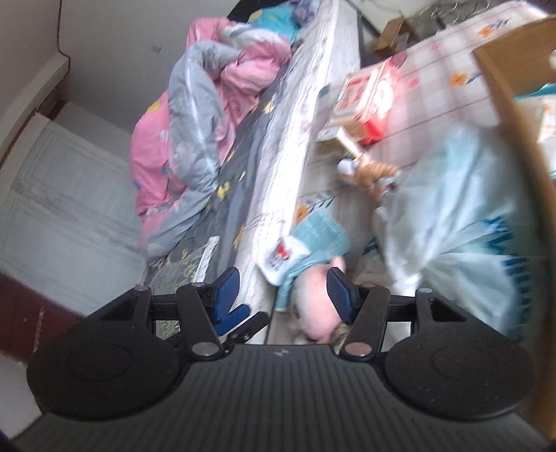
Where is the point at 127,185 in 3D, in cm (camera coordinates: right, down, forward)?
(-174.7, -31.9, 256.4)

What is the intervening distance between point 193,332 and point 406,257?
174 millimetres

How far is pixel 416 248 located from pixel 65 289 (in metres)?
2.930

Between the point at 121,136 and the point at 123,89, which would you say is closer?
the point at 123,89

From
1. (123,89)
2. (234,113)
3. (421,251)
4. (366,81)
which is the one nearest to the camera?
(421,251)

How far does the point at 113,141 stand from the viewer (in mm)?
3001

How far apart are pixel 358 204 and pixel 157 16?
242.5 centimetres

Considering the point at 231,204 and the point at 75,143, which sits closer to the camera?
the point at 231,204

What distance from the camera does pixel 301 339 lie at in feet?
1.143

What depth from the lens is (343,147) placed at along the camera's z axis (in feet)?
1.330

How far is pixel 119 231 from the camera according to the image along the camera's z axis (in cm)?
240.4

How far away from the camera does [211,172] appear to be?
0.957m

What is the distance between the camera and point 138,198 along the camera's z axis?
1.364 meters

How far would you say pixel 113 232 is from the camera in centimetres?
236.7

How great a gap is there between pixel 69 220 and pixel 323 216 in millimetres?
2814

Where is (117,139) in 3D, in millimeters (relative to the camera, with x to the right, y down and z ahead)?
(-2316, -1048, 3047)

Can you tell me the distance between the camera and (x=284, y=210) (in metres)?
0.501

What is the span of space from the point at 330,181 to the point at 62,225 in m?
2.826

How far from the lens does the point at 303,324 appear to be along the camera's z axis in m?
0.314

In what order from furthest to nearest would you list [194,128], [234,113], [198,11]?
[198,11] > [234,113] > [194,128]

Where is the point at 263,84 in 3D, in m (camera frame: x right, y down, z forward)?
(-0.075, -0.549, 1.004)

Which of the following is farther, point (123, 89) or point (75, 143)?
point (123, 89)

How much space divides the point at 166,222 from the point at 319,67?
880mm
